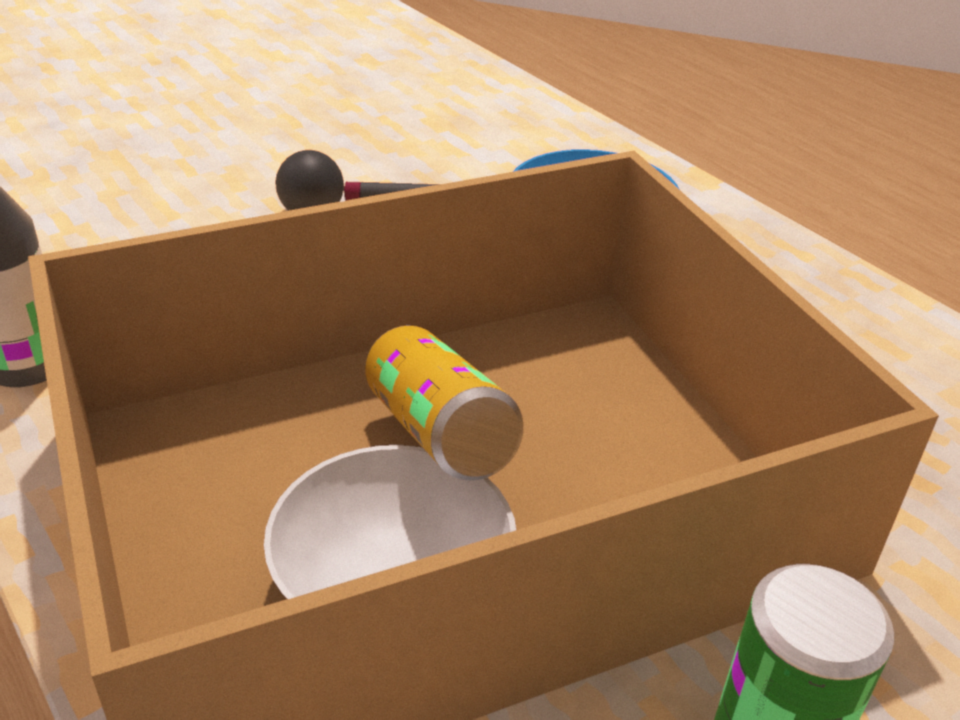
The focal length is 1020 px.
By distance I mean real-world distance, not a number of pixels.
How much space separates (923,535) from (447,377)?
0.979 ft

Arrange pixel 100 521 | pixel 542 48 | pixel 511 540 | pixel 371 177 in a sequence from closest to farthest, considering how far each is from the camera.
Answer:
pixel 511 540 → pixel 100 521 → pixel 371 177 → pixel 542 48

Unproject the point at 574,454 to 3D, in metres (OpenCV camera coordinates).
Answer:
(0.059, 0.059, 0.640)

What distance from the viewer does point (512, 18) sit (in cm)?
371.8

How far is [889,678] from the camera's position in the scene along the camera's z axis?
0.522 m

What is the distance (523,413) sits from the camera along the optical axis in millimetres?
669

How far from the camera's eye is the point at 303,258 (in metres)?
0.650

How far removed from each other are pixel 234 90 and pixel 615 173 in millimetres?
512

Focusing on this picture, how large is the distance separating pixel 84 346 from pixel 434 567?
320 mm

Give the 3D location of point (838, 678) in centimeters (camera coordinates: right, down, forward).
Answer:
(13.0, 11.6, 36.9)

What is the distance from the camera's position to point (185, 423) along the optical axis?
65.0 cm

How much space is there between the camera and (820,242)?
2.812 ft

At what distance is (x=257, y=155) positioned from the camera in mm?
945

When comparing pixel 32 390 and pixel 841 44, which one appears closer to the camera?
pixel 32 390

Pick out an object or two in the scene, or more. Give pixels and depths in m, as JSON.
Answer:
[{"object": "ball", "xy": [308, 180], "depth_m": 0.819}]

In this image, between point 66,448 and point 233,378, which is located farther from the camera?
point 233,378

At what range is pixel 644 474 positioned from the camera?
24.74 inches

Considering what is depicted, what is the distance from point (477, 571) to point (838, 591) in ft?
0.471
